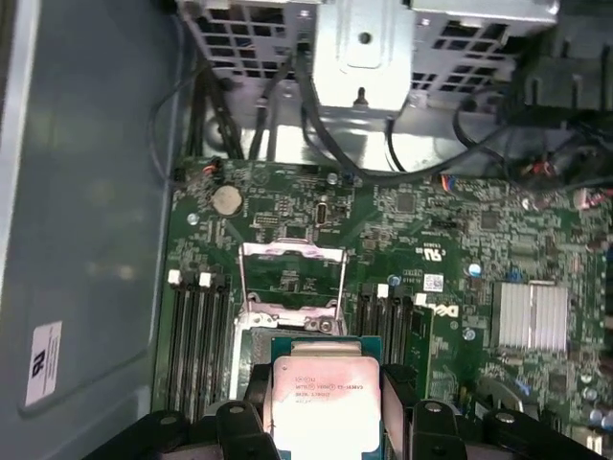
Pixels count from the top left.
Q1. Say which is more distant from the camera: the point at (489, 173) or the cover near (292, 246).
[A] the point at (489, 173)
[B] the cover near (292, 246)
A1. [A]

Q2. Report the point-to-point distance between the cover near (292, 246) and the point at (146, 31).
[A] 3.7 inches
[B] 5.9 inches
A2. [B]

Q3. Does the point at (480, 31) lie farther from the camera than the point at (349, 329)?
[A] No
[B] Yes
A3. [A]

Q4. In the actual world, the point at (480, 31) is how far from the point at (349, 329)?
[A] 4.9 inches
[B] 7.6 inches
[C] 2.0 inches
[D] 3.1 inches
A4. [B]

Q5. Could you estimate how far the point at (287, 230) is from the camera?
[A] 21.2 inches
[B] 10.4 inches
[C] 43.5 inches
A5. [B]

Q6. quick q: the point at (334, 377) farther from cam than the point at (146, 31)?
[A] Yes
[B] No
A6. [B]

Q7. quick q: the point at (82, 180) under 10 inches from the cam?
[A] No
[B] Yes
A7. [B]

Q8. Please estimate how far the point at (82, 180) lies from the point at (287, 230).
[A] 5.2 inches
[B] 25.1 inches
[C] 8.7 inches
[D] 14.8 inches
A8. [A]

